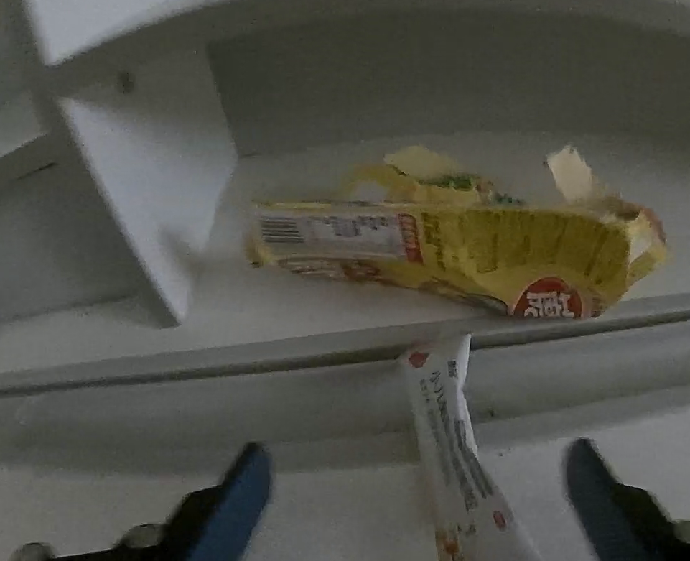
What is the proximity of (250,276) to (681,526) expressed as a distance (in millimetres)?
163

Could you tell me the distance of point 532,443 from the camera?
0.136 metres

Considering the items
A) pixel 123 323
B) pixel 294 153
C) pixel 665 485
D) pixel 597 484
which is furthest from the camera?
pixel 294 153

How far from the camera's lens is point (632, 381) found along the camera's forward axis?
5.70 inches

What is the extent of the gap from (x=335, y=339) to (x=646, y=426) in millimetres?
121

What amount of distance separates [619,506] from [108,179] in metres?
0.171

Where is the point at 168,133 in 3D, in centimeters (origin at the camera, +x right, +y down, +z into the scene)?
(-8.0, -6.7, 17.9)

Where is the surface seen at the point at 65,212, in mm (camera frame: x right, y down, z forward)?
(-104, -28, 139)

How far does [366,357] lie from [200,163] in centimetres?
13.7

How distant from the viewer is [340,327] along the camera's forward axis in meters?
0.148

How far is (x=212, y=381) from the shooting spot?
145mm

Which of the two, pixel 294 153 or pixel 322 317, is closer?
pixel 322 317

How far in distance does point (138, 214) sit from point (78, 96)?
0.053 meters

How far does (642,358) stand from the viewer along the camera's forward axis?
14.7cm

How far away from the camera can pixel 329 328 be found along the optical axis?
0.487ft

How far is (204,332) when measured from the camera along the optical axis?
156 mm

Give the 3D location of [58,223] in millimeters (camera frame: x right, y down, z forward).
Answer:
(-110, -25, 143)

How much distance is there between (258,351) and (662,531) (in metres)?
0.127

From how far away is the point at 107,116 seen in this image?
0.429 ft

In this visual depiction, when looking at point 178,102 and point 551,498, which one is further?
point 178,102

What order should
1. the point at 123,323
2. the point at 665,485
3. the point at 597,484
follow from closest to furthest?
the point at 597,484, the point at 665,485, the point at 123,323

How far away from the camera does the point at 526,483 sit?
0.126 meters
